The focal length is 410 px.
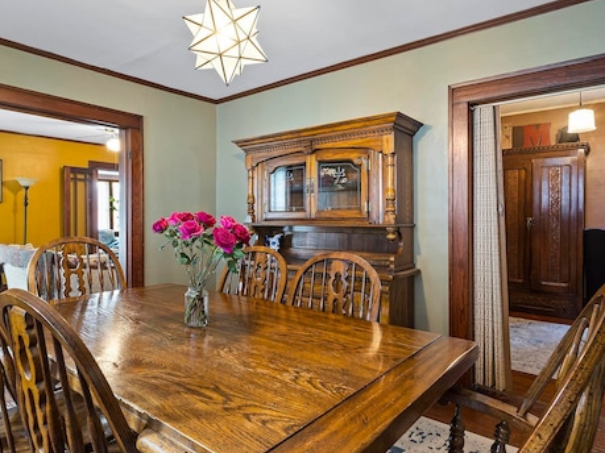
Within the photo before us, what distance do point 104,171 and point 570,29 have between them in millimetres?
6889

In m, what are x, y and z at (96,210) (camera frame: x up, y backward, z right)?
(0.28, -6.79, -3.47)

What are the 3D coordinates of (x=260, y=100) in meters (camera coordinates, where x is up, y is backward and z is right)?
(1.21, -3.89, -0.41)

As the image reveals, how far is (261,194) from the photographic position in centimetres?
349

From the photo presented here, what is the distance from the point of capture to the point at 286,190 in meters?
3.35

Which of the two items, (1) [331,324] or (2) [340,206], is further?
(2) [340,206]

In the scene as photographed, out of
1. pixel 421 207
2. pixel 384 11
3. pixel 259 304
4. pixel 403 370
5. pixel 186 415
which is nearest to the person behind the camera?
pixel 186 415

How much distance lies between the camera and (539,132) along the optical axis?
17.2ft

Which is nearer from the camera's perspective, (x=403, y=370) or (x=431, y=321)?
(x=403, y=370)

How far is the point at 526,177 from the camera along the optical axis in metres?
5.07

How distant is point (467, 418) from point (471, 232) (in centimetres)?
114

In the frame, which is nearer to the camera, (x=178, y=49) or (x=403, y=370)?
(x=403, y=370)

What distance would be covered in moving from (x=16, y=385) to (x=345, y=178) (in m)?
2.38

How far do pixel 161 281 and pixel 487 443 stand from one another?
111 inches

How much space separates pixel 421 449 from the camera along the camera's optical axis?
7.04 ft

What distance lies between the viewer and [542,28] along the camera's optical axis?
2.48m

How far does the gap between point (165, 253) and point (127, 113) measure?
1298 millimetres

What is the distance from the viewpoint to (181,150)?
12.9 ft

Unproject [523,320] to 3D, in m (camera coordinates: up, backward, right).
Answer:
(-1.07, -4.84, 2.52)

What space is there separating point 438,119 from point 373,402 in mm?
2340

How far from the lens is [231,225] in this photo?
1.58m

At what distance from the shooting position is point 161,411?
3.00 feet

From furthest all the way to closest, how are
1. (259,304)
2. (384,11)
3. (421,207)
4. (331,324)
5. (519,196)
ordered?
(519,196) → (421,207) → (384,11) → (259,304) → (331,324)
